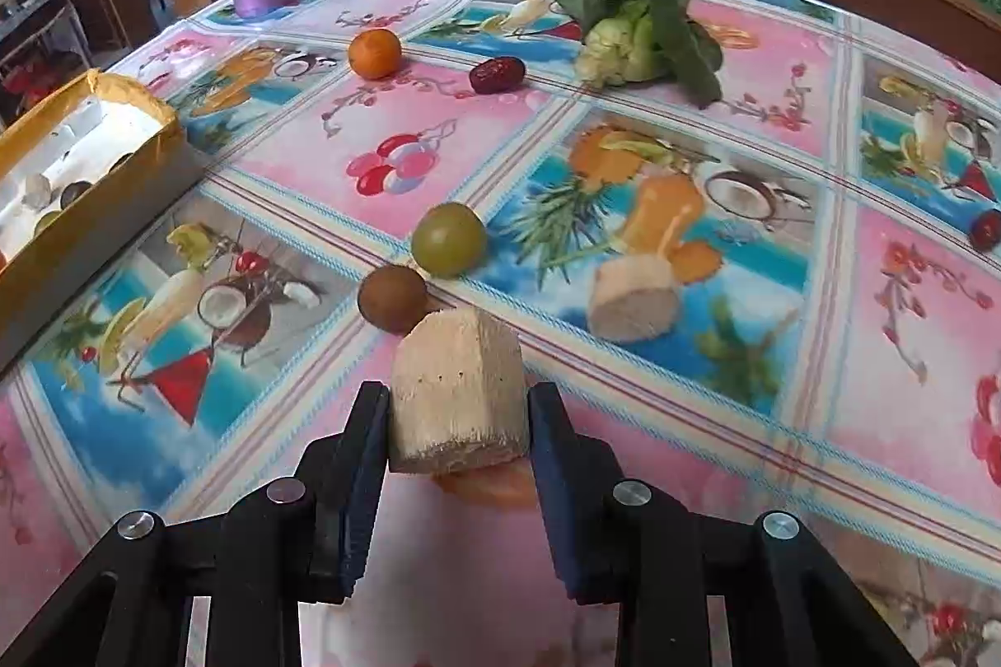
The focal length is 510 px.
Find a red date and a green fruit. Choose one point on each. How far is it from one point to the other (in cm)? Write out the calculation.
Red date: at (496, 76), depth: about 25.0 cm
Green fruit: at (449, 239), depth: about 16.8 cm
Offset across the image: about 9.3 cm
Depth offset = 25.0 - 16.8 = 8.2 cm
Total distance = sqrt(offset across the image^2 + depth offset^2) = sqrt(9.3^2 + 8.2^2) = 12.4 cm
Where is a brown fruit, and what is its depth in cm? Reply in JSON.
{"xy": [393, 296], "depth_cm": 15.6}
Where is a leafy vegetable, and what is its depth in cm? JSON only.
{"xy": [638, 41], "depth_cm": 22.7}
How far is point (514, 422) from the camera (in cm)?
10.4
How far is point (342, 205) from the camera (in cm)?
21.3
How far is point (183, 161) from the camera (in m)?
0.23
